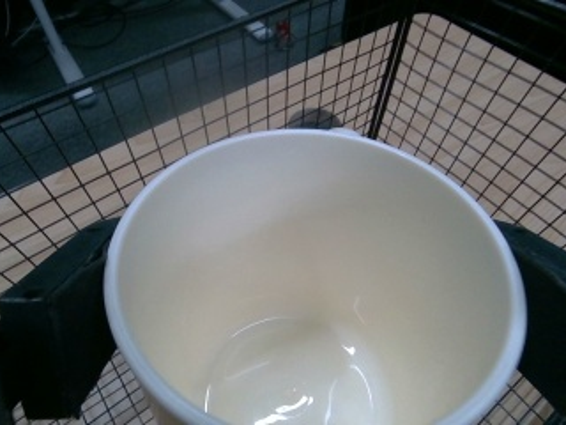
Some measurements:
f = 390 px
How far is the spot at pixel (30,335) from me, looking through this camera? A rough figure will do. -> 0.06 m
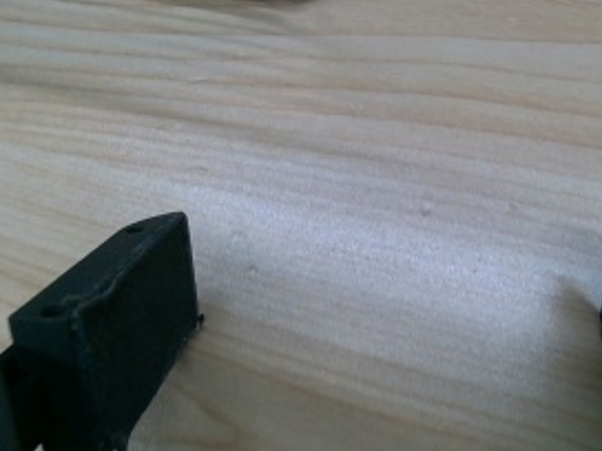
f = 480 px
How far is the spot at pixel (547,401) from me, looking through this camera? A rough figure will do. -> 0.09 m
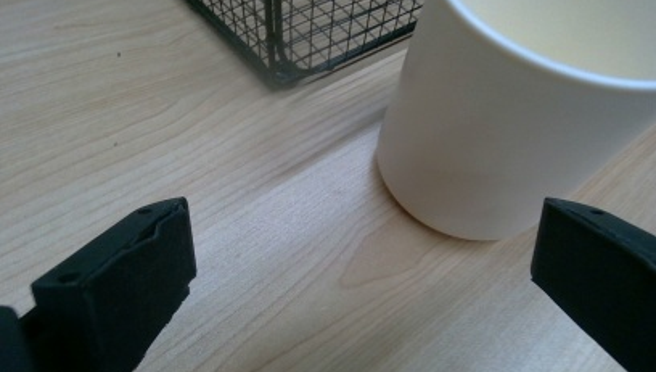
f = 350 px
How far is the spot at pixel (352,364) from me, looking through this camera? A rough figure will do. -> 0.13 m
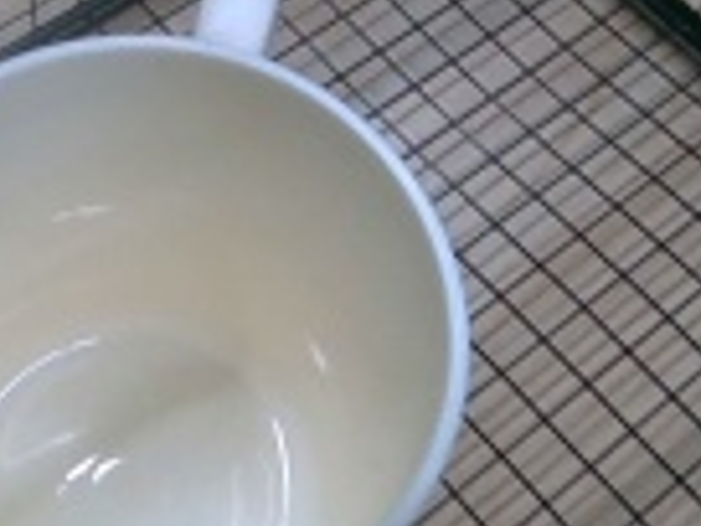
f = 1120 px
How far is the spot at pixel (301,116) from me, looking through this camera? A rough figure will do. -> 0.16 m
